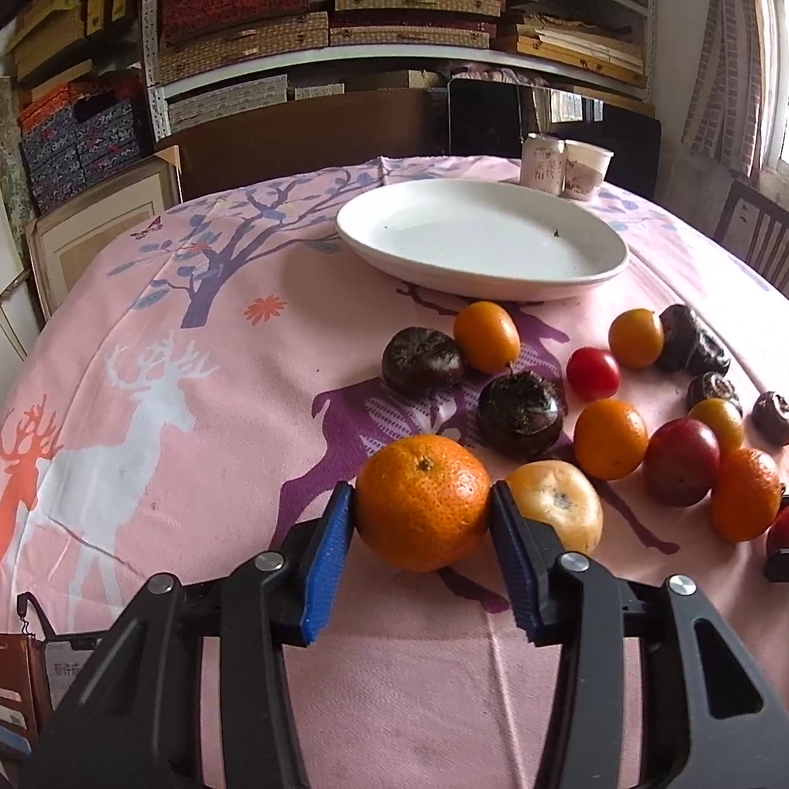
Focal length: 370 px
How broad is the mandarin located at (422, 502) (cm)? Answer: Approx. 4.1 cm
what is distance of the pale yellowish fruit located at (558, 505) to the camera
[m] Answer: Approx. 0.120 m
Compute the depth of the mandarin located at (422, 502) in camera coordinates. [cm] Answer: Approx. 10.6 cm
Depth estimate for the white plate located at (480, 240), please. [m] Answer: Approx. 0.317 m
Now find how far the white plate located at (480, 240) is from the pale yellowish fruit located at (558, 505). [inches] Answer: Approx. 10.6 in
